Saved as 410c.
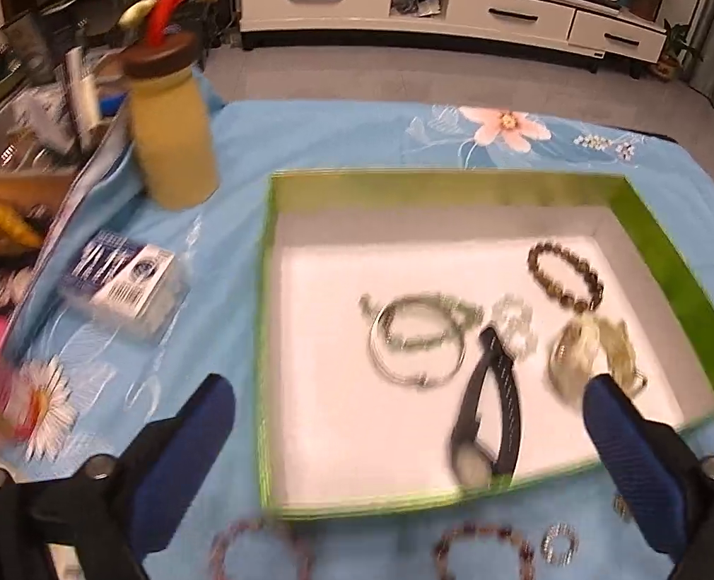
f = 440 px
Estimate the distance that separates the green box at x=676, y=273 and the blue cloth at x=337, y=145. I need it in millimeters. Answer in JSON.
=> {"answer_mm": 322}
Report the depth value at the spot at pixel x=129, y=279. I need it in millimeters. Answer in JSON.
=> {"answer_mm": 261}
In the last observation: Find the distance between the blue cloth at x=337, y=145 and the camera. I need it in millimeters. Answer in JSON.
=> {"answer_mm": 409}
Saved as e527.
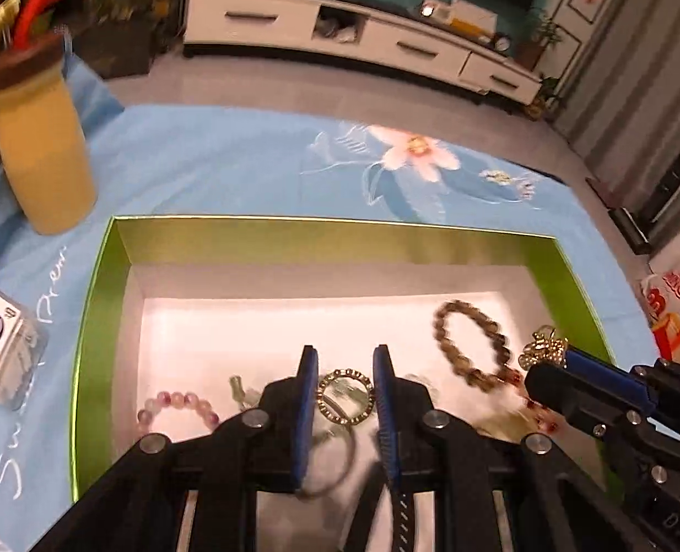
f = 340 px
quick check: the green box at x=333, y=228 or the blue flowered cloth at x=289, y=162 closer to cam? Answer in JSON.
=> {"answer": "green box"}
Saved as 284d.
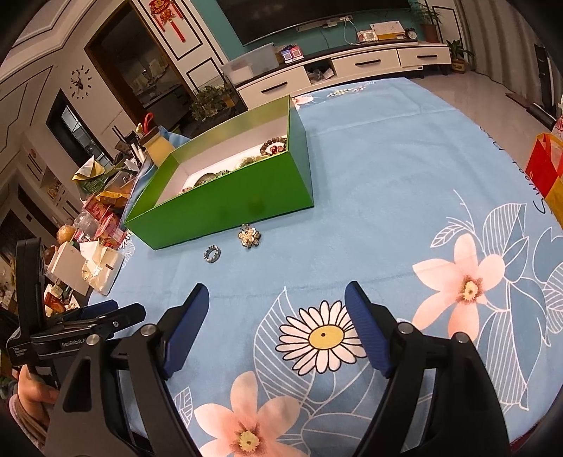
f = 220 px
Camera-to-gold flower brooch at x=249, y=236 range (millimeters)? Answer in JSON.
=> {"answer_mm": 228}
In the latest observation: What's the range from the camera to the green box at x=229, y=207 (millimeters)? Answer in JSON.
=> {"answer_mm": 238}
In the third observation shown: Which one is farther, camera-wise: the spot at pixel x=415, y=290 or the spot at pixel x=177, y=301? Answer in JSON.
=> {"answer": "spot at pixel x=177, y=301"}
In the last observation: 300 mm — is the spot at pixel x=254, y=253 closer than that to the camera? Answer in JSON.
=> {"answer": true}
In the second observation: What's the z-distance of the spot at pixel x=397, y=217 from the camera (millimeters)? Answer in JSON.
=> {"answer_mm": 282}
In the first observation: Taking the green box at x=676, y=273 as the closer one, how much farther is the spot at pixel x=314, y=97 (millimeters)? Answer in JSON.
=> {"answer_mm": 1114}
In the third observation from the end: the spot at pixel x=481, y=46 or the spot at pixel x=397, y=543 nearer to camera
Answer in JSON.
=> {"answer": "spot at pixel x=397, y=543"}
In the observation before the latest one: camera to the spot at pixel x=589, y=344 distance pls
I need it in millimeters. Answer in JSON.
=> {"answer_mm": 176}
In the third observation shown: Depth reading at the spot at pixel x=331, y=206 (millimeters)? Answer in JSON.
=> {"answer_mm": 223}
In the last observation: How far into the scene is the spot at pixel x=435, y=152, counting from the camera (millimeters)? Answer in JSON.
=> {"answer_mm": 205}
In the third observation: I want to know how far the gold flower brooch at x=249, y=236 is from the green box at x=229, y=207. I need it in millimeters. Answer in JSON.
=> {"answer_mm": 41}
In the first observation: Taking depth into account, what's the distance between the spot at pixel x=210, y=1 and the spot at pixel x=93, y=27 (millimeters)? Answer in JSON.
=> {"answer_mm": 1154}
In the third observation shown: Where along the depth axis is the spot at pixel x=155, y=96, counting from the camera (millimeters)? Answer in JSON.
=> {"answer_mm": 2897}
